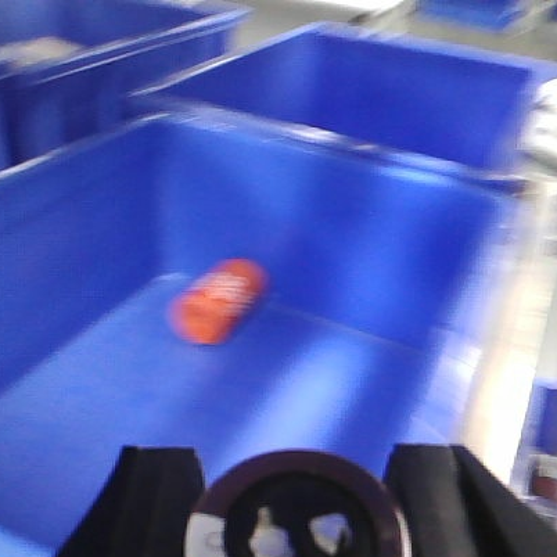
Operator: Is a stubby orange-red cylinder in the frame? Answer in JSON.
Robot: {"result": true}
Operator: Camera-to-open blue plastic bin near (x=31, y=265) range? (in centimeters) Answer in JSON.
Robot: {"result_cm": 46.9}
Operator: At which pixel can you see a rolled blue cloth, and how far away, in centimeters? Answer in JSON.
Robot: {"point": null, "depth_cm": null}
